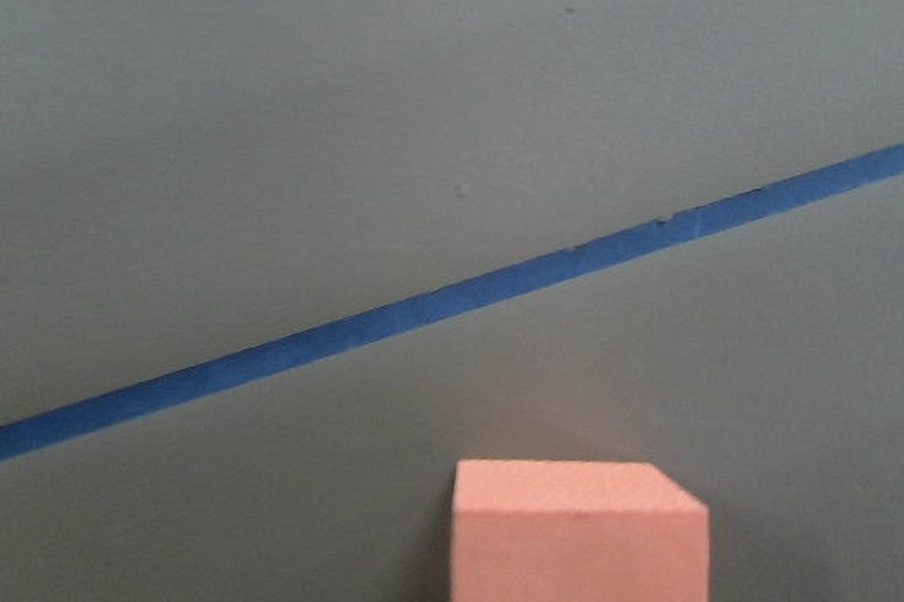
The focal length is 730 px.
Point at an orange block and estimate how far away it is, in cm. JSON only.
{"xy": [546, 530], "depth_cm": 16.9}
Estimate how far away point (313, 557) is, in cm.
22.1
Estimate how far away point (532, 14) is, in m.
0.25
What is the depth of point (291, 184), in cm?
23.5
